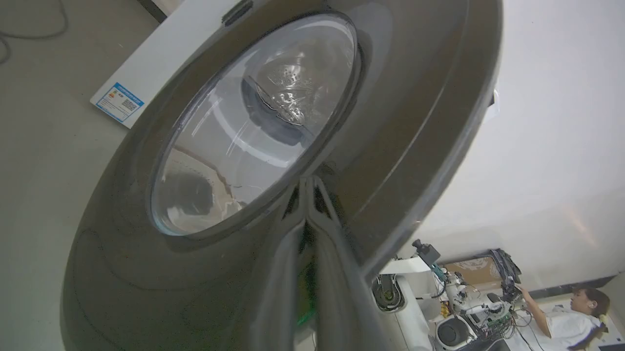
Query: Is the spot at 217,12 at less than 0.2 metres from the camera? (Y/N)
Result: N
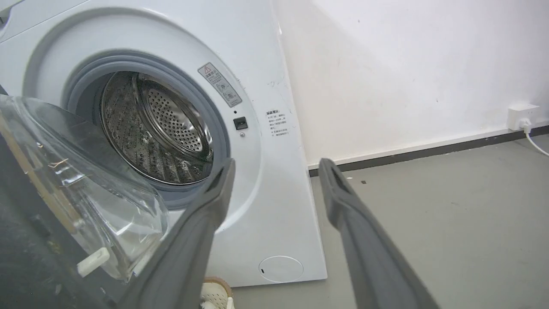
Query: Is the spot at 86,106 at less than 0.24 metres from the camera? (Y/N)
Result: N
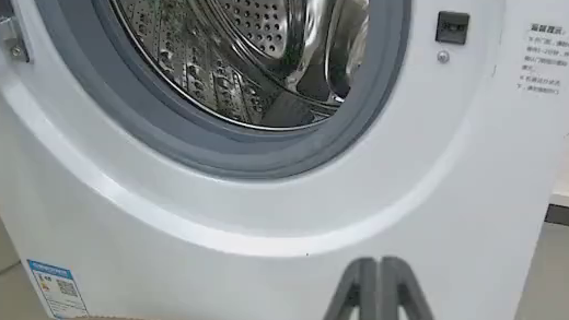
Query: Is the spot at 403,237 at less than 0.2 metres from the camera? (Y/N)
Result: N
